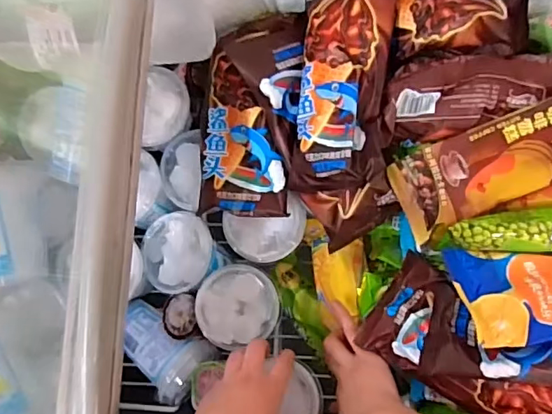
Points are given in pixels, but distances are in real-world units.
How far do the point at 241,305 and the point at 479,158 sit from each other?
0.894 ft

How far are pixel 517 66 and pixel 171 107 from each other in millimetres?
336

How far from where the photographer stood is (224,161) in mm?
541

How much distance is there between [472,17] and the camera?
1.527ft

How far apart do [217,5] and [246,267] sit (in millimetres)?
272

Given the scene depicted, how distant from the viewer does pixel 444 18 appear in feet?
1.561

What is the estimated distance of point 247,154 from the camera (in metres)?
0.537

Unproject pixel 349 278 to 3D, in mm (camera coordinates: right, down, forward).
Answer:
(80, 78, 553)

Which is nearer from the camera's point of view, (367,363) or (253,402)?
(253,402)

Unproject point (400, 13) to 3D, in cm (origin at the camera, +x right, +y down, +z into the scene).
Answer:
(11.8, -17.9, 50.6)

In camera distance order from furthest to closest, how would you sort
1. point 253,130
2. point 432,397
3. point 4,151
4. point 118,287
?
1. point 4,151
2. point 253,130
3. point 432,397
4. point 118,287

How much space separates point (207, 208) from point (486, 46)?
305mm

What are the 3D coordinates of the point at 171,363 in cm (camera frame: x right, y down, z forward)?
(-11.1, 16.9, 55.3)

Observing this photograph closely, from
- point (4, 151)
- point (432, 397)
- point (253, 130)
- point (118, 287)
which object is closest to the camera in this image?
point (118, 287)

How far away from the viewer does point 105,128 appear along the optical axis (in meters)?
0.385

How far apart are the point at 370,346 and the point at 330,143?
190 millimetres

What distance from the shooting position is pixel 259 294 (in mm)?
542

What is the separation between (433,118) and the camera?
1.549 ft

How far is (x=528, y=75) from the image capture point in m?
0.462

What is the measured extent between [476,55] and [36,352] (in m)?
0.518

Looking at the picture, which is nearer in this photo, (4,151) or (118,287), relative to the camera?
(118,287)

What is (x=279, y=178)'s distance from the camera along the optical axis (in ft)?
1.681

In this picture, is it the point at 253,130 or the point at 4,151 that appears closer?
the point at 253,130
